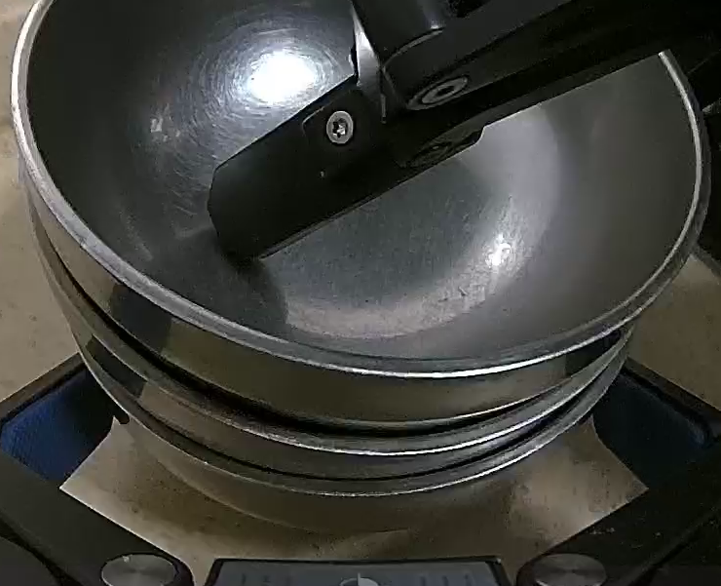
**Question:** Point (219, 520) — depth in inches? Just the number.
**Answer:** 6.2

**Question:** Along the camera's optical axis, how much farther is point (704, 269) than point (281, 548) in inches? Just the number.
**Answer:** 2.6

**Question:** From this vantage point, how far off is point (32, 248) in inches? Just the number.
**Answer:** 8.0

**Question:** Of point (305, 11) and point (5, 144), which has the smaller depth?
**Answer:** point (305, 11)

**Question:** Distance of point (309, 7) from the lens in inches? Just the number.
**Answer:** 5.7

